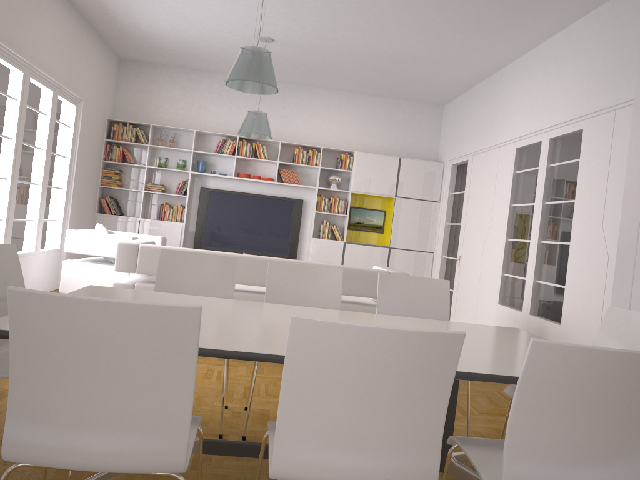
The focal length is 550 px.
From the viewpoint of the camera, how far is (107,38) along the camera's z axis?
7.83 metres

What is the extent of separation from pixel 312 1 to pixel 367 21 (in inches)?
28.1

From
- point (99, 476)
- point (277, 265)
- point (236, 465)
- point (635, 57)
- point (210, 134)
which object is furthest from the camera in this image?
point (210, 134)

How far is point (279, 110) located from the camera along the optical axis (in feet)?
30.0

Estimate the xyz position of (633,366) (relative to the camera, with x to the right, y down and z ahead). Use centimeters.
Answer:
(86, 38, 151)

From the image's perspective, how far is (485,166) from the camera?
24.0 ft

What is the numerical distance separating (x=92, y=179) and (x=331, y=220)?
12.2ft

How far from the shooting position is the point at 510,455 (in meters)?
1.58

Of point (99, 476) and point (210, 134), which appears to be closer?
point (99, 476)

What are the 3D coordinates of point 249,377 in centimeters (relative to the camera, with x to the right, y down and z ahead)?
(-53, 111, 414)

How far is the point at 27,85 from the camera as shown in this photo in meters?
5.65

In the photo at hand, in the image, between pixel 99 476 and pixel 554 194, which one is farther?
pixel 554 194

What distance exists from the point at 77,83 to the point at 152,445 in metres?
6.64

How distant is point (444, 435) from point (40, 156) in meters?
5.60

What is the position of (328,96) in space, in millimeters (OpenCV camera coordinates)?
(140, -2191, 9211)

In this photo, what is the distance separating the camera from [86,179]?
7858 mm

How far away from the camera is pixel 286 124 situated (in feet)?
30.0

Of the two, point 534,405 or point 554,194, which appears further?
point 554,194

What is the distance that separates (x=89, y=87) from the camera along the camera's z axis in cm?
754

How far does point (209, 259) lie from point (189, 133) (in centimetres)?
588

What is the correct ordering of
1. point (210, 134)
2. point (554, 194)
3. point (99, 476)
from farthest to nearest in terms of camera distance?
point (210, 134) > point (554, 194) > point (99, 476)

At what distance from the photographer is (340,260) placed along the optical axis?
349 inches

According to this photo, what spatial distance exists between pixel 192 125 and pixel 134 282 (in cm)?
462
